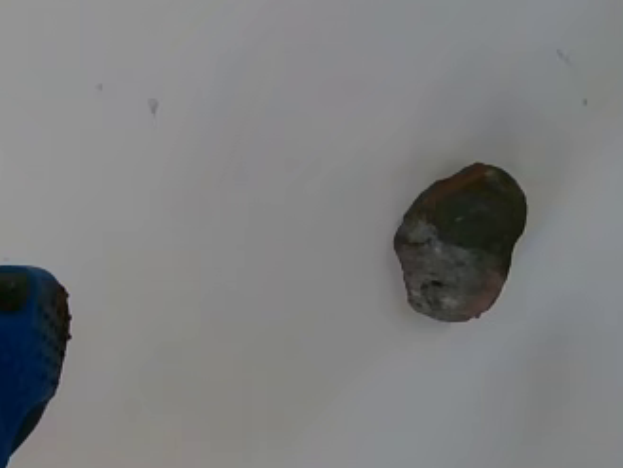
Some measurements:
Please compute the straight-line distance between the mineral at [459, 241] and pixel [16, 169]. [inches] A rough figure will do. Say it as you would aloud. Three inches
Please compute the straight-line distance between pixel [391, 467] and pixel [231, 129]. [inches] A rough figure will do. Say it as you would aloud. Three inches
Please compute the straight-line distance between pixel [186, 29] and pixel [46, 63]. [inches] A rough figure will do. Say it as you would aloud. One inch
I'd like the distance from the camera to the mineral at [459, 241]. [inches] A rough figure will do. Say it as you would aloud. Five inches
